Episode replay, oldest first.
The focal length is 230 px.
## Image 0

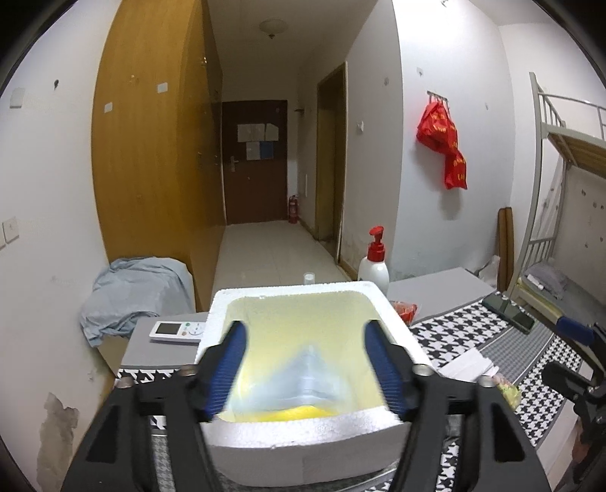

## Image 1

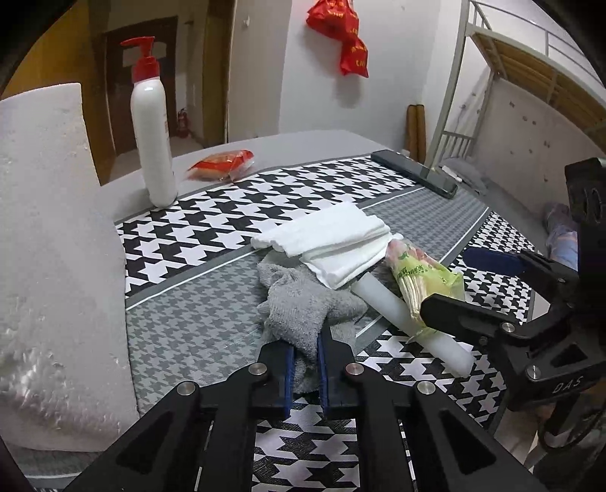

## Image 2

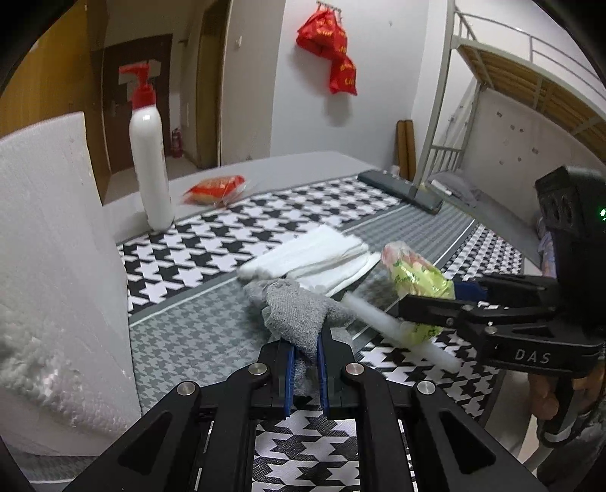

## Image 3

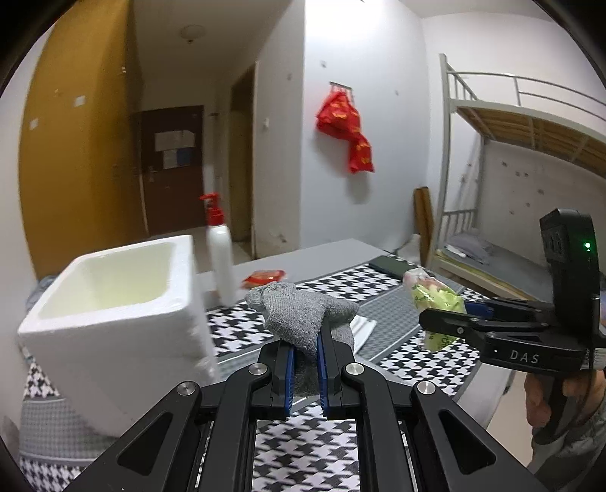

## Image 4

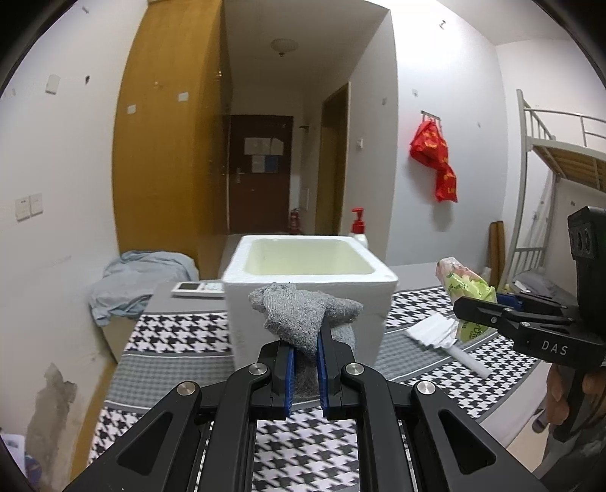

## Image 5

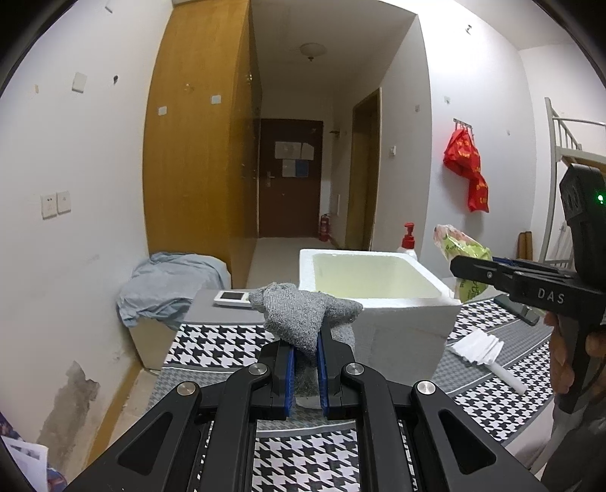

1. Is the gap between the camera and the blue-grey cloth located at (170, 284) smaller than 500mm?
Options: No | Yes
No
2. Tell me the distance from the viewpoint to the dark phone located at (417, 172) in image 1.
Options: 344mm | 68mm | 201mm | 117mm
344mm
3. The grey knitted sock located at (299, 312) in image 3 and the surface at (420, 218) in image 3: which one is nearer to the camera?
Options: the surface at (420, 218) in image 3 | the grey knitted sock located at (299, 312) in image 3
the grey knitted sock located at (299, 312) in image 3
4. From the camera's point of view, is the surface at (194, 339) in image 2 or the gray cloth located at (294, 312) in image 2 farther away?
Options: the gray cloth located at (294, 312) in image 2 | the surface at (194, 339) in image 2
the surface at (194, 339) in image 2
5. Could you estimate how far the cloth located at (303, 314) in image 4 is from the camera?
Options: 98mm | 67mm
98mm
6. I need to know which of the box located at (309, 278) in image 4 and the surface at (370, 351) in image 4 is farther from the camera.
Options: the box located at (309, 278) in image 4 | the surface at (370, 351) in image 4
the surface at (370, 351) in image 4
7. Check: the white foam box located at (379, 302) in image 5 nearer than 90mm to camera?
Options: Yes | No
No
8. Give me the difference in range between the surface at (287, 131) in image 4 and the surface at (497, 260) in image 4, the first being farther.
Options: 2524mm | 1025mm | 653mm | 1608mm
1608mm
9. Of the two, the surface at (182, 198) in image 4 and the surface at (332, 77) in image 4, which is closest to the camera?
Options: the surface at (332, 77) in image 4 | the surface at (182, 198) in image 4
the surface at (182, 198) in image 4
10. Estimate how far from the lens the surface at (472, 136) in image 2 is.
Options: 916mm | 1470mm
1470mm
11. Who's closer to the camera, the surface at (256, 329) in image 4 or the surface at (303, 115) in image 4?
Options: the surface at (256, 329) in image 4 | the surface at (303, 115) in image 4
the surface at (256, 329) in image 4
